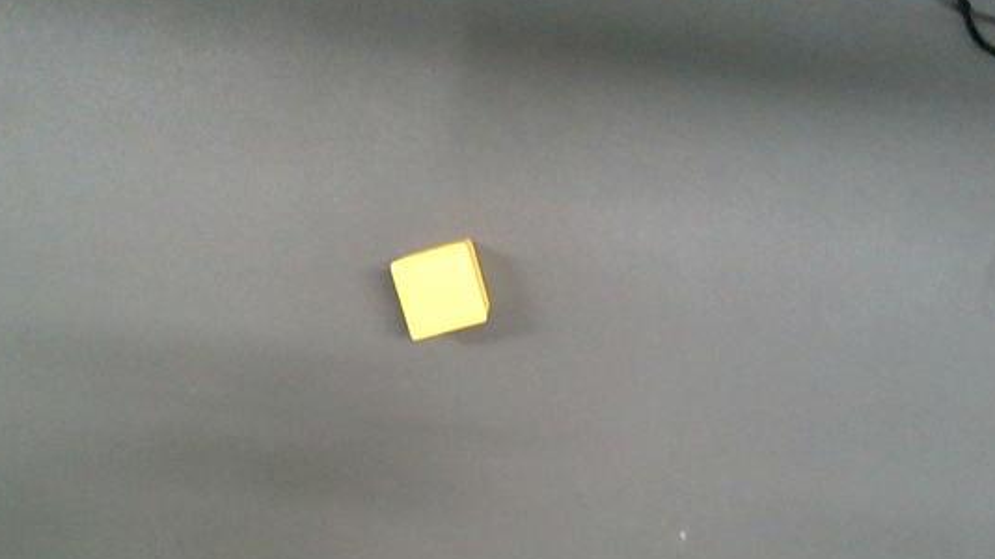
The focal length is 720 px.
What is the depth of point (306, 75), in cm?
47.2
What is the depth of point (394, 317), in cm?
50.1
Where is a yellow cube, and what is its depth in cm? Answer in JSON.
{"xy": [438, 282], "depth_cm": 44.0}
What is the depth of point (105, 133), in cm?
48.8
